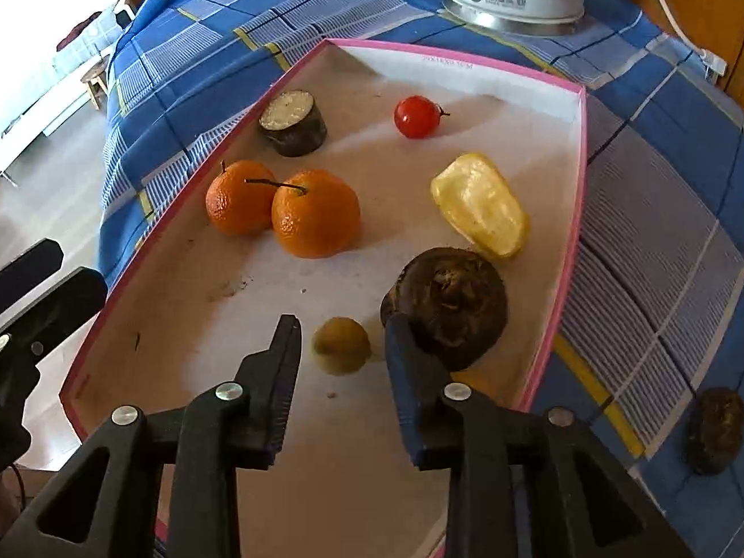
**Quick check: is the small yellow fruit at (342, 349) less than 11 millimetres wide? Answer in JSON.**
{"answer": false}

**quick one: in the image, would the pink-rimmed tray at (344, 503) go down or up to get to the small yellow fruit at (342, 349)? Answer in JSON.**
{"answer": "up"}

